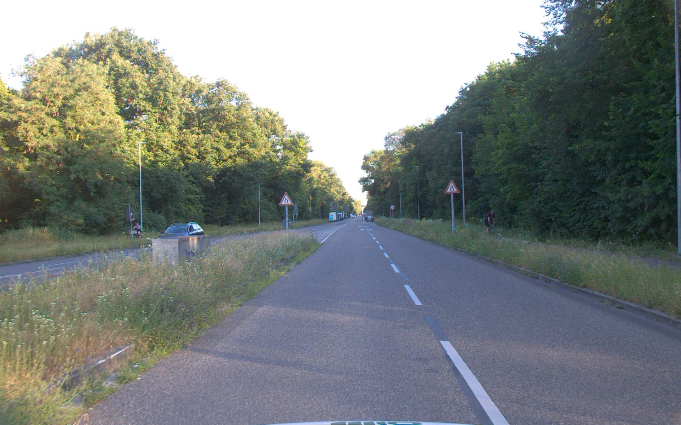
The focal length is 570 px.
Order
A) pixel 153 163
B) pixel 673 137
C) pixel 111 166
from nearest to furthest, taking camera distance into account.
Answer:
pixel 673 137 → pixel 111 166 → pixel 153 163

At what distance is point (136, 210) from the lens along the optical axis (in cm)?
5181

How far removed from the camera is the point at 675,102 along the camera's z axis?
791 inches

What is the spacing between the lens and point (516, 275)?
50.3 feet

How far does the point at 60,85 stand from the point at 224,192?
33.1 metres

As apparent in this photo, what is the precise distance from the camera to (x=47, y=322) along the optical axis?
201 inches

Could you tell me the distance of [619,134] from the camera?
21465 millimetres

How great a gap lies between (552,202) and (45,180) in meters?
37.7

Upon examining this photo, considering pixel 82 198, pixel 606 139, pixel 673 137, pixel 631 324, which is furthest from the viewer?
pixel 82 198

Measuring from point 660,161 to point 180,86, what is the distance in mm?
53395

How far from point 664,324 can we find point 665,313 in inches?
19.5

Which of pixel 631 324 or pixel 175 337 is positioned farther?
pixel 631 324

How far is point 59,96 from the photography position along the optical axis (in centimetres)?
4937

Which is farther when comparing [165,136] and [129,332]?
[165,136]

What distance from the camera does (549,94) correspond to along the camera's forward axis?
2431 centimetres

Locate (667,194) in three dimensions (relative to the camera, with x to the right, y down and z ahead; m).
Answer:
(10.93, -0.47, 19.47)

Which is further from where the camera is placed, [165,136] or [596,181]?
[165,136]

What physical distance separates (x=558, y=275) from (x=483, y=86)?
4318cm

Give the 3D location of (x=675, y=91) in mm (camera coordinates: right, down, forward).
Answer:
(11516, -3908, 20004)

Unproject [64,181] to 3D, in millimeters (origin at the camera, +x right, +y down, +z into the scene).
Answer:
(-22640, -2148, 45987)

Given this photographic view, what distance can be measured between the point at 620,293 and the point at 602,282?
0.83 m

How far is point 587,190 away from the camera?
85.2 ft

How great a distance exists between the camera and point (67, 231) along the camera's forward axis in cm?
4323
